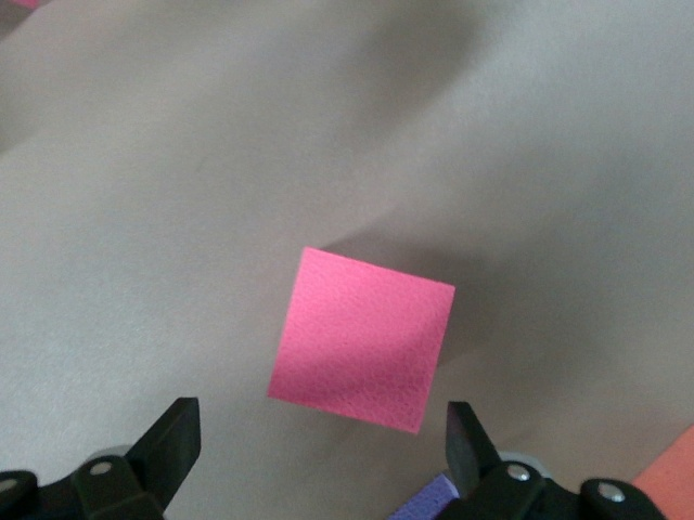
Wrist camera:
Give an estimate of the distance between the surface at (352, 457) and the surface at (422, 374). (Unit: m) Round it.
approximately 0.08 meters
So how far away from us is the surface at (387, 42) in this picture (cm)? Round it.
approximately 22 centimeters
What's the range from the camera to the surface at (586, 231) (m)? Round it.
approximately 0.22 meters
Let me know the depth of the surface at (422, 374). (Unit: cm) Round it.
approximately 16 centimeters
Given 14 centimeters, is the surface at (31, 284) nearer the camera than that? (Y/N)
N
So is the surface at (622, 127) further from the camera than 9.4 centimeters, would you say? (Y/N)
Y
